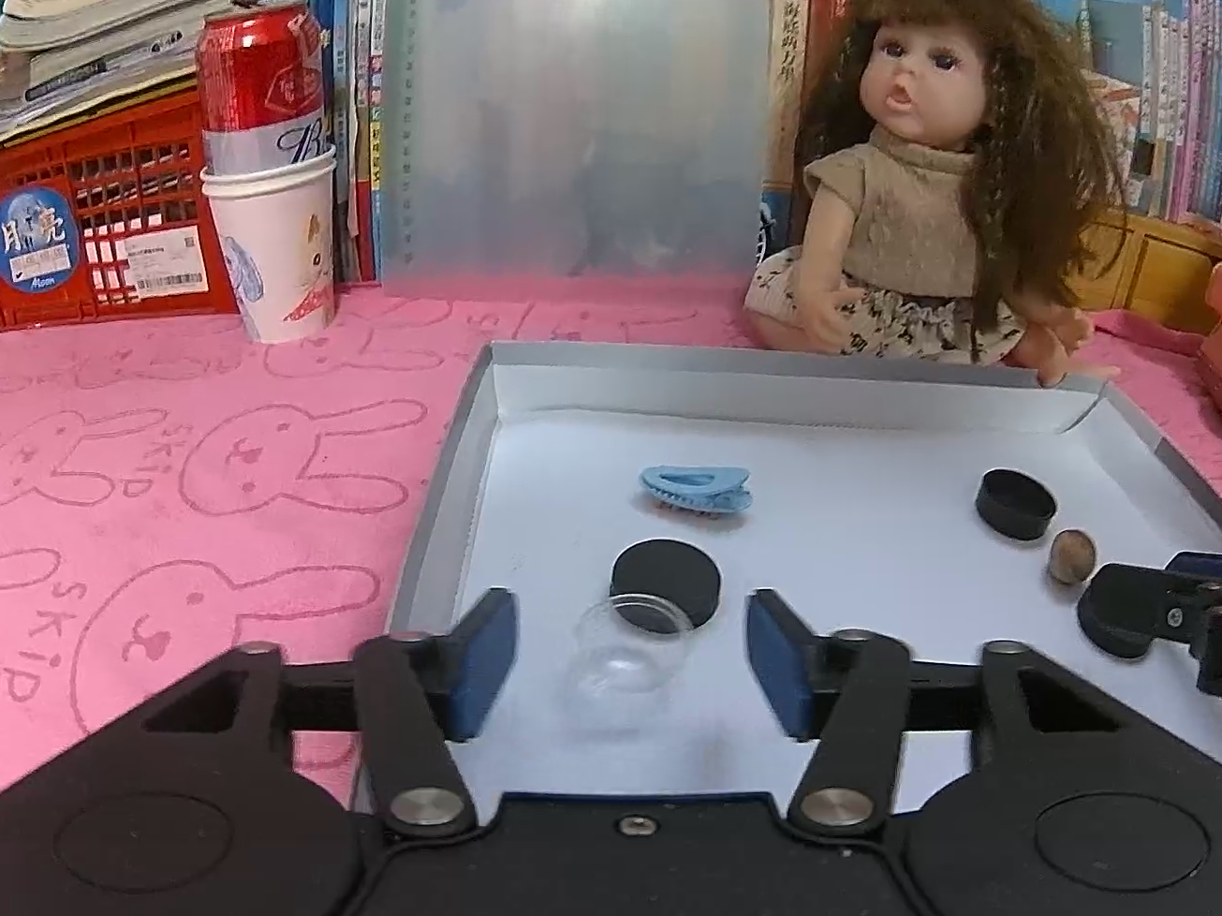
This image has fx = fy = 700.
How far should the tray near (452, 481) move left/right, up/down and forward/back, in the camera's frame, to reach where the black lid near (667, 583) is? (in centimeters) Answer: 6.7 right, 3.0 down and 0.9 back
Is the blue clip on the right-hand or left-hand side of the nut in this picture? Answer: left
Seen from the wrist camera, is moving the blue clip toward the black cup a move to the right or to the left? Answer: right
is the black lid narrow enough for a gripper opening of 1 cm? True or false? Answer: false
